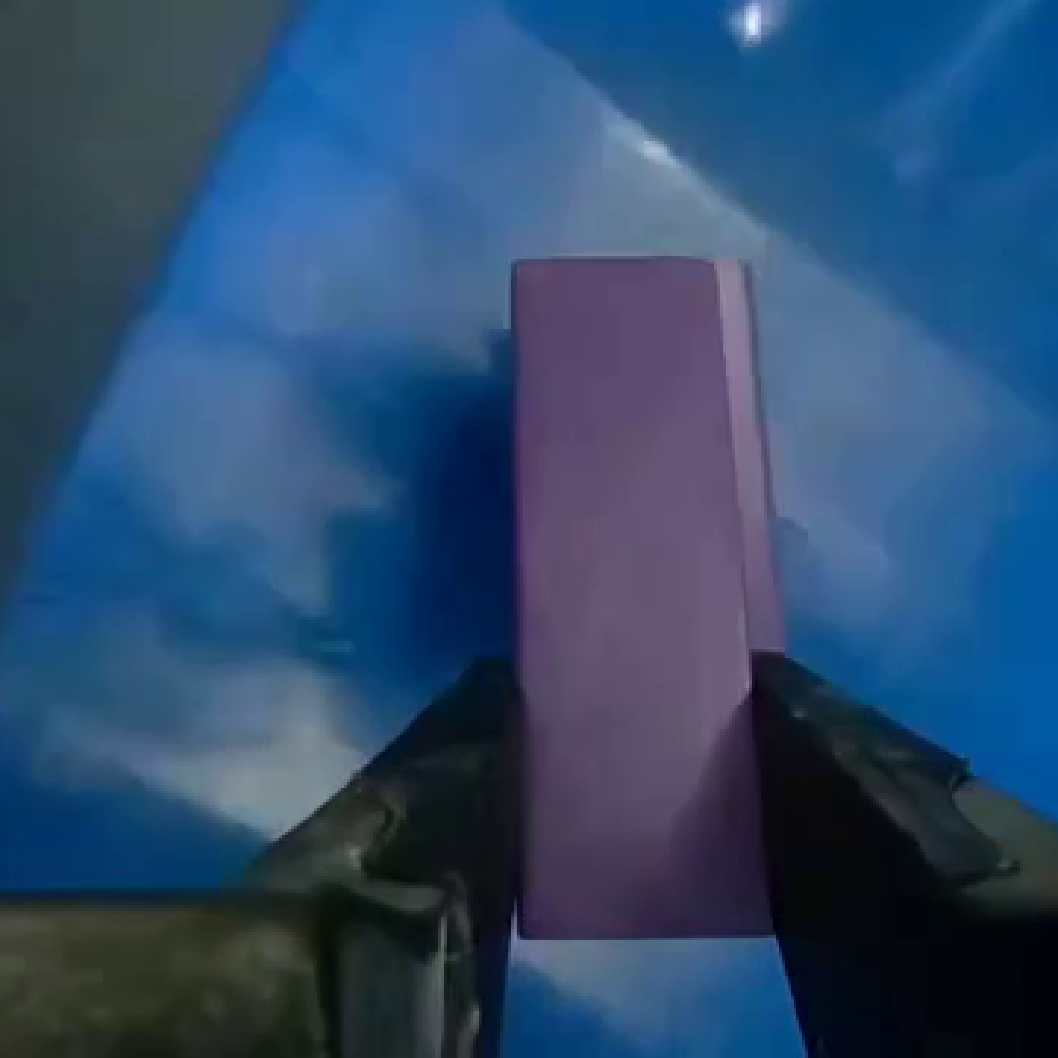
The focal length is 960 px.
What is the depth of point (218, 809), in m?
0.150
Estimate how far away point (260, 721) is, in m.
0.150
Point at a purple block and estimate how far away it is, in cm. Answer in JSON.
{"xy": [645, 501], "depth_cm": 10.0}
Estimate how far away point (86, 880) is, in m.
0.147
